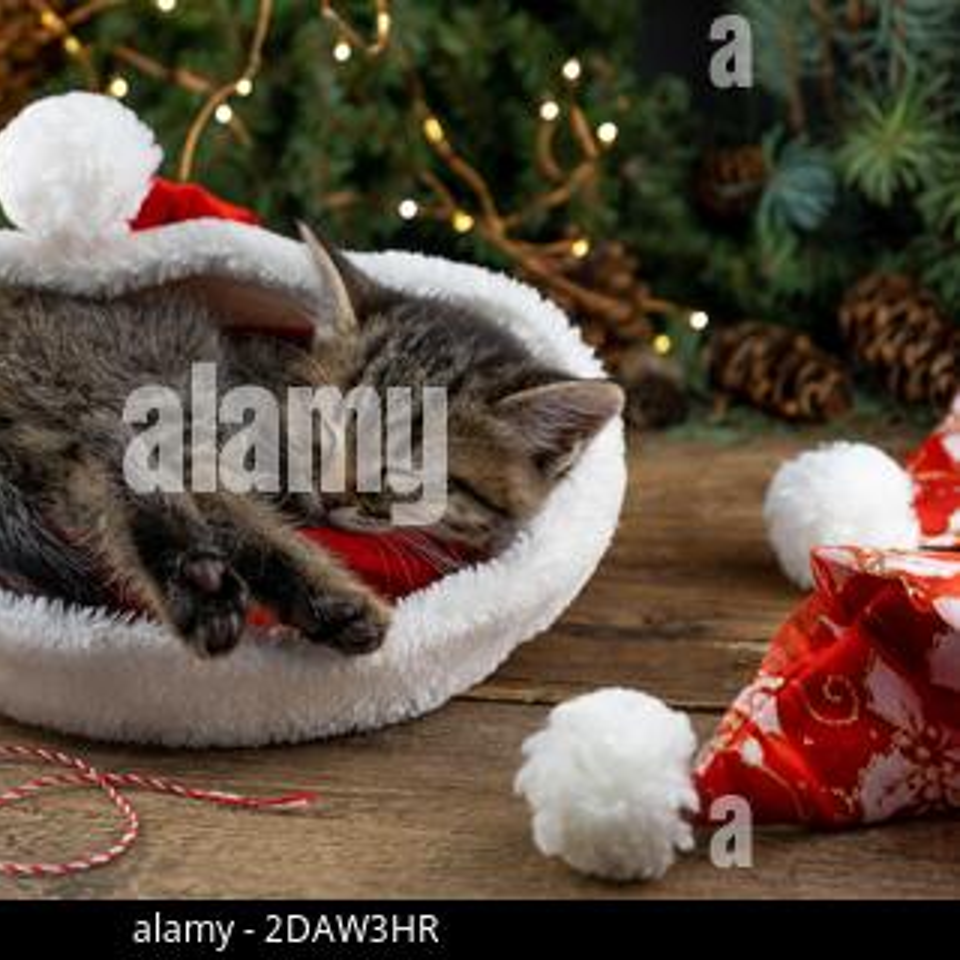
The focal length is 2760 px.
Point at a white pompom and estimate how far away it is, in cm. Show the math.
Location: (613, 784)
Edges: (601, 691), (622, 877)
Apparent span = √((622 − 601)² + (877 − 691)²) = 187 px
True span ≈ 5.2 cm
Depth = focal length × true span ÷ apparent span = 2760 × 5.2 ÷ 187 = 76.7 cm
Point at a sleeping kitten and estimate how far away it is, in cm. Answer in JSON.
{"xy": [193, 559], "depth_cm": 80.7}
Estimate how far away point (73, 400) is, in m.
0.874
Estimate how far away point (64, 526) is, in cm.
85.0
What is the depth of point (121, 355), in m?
0.888
